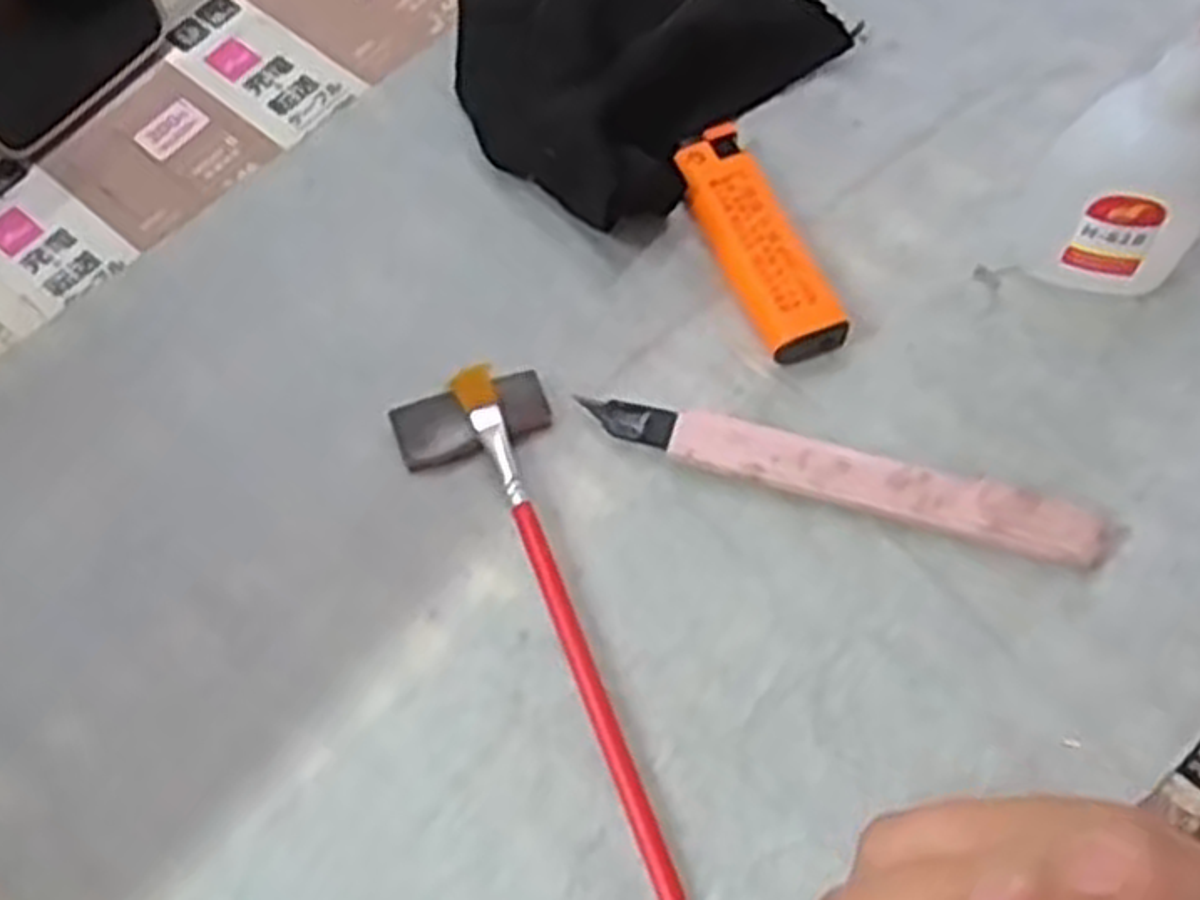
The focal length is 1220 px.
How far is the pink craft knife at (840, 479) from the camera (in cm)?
32.9
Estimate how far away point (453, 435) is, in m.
0.341
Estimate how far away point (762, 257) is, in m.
0.356
